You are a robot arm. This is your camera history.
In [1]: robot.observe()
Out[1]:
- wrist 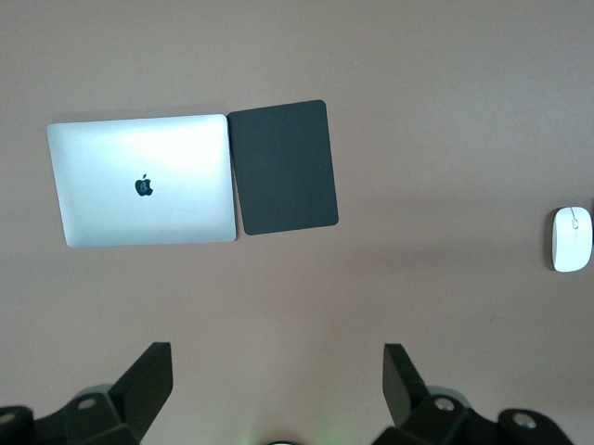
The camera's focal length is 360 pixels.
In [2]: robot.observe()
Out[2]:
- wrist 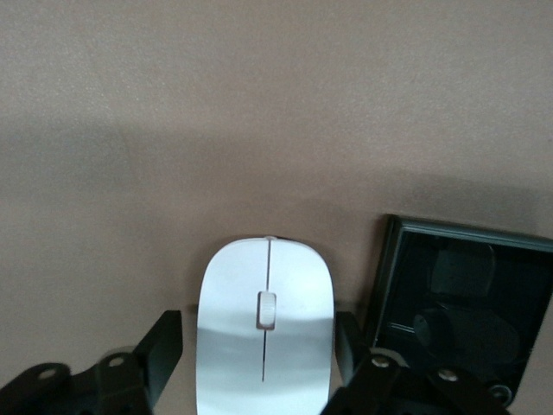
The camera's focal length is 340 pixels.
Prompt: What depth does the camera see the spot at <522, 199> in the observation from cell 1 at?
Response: 60.4 centimetres

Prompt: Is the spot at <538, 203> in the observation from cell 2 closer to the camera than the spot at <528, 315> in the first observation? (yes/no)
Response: yes

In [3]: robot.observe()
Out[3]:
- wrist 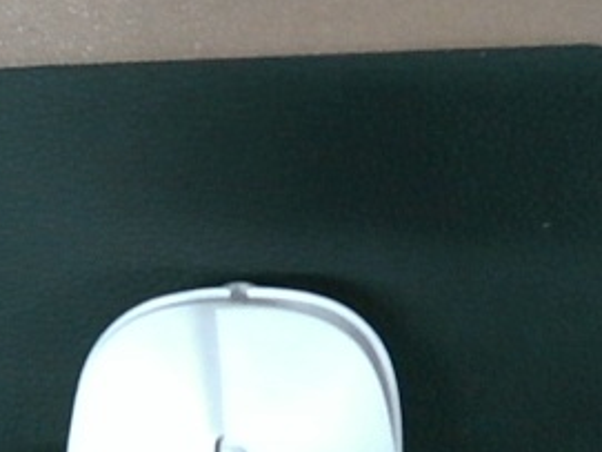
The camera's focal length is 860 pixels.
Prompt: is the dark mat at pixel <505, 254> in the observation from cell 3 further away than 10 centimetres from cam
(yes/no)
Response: yes

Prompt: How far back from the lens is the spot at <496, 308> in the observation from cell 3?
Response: 16.3 centimetres

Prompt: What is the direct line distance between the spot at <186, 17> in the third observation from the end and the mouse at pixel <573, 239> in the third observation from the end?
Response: 72.5 centimetres

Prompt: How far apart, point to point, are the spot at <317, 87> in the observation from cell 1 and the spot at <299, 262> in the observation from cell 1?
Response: 29.4 centimetres

